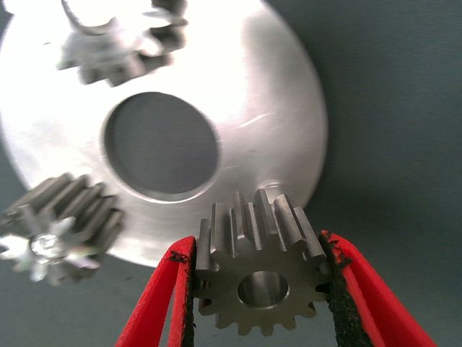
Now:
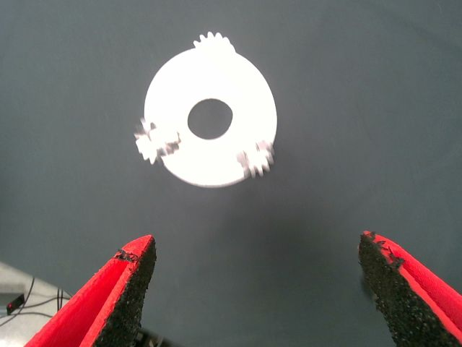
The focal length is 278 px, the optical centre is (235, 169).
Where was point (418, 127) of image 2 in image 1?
out of view
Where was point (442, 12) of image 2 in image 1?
out of view
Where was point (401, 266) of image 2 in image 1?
on the gripper
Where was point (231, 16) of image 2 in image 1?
out of view
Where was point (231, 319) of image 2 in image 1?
out of view
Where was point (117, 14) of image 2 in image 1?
out of view
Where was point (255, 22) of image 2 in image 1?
out of view
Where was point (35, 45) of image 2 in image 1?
out of view
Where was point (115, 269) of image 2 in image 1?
on the gripper
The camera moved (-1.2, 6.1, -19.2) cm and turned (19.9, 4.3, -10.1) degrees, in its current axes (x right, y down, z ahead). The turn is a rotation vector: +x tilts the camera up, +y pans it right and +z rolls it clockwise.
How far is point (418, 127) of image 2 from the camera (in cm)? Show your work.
In image 1: out of view, so can't triangulate
Depth by eye ≈ 31.0 cm
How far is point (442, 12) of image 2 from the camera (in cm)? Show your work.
In image 1: out of view, so can't triangulate
Depth by eye ≈ 31.2 cm
